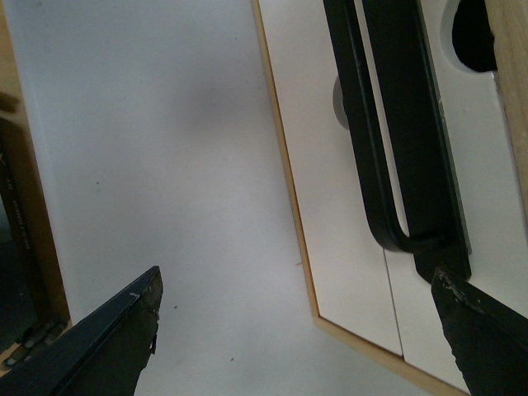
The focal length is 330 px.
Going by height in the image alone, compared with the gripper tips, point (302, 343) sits lower.
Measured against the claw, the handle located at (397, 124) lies right.
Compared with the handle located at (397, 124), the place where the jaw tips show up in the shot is lower.
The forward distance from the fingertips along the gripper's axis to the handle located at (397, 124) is 0.07 m.
